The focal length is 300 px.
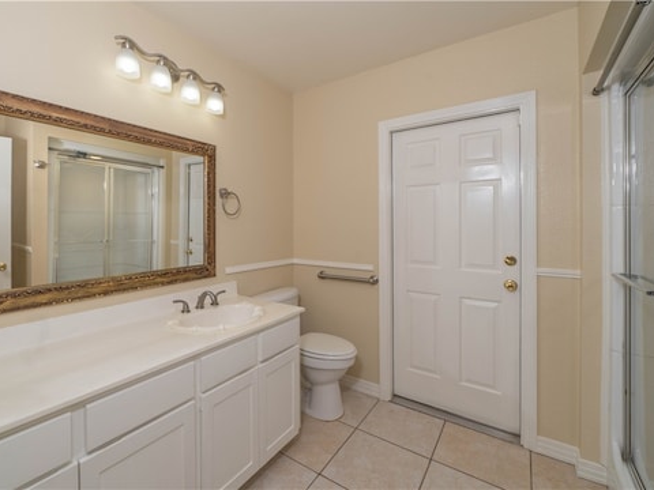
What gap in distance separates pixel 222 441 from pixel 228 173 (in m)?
1.55

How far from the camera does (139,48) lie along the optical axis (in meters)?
1.46

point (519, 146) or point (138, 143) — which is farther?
point (519, 146)

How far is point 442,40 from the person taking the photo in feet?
6.43

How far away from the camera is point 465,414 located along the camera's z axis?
2.09 metres

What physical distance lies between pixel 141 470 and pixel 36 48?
1666 millimetres

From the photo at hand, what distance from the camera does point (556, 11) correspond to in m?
1.73

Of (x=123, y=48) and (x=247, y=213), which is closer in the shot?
(x=123, y=48)

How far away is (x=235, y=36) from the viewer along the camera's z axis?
5.82 feet

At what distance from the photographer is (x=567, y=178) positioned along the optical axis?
1.76 meters

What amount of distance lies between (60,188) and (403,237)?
200 centimetres

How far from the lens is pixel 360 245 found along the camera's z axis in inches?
92.5

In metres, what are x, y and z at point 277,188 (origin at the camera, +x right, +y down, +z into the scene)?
(-0.42, -0.46, 2.44)

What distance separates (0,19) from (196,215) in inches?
43.5

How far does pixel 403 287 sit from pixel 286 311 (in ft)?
3.20

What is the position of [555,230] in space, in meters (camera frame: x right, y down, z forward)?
(1.23, -0.08, 1.79)

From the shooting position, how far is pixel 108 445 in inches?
35.2

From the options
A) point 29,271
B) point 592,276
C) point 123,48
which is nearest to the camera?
point 29,271

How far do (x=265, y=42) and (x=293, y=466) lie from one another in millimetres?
2471

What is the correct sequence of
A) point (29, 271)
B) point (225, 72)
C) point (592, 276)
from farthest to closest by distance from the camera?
point (225, 72) → point (592, 276) → point (29, 271)

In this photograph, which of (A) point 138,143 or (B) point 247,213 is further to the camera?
(B) point 247,213

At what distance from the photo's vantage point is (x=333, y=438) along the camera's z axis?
185 centimetres

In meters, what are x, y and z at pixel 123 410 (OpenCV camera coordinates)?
(-0.66, 0.53, 0.92)
